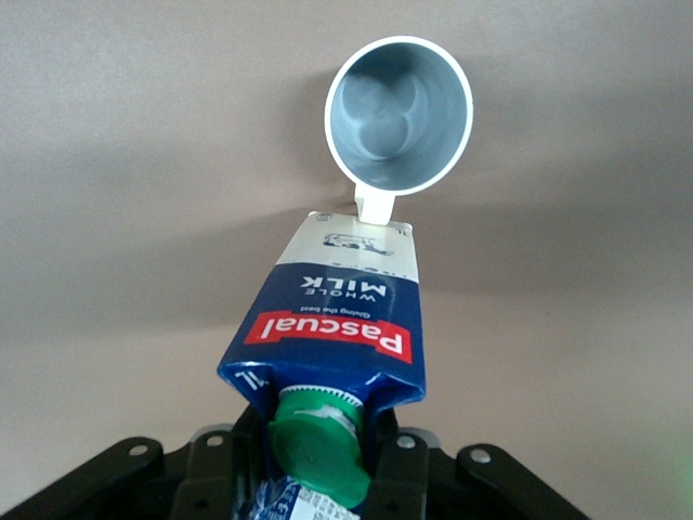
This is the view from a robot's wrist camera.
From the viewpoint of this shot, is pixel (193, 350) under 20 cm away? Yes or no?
no
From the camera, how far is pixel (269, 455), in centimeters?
roughly 13.4 cm
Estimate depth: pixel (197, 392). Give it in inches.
roughly 16.2 in
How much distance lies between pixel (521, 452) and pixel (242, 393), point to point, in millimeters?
roughly 425 mm
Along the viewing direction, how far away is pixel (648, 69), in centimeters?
roughly 30.9 cm
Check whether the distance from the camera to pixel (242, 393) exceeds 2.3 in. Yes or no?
yes
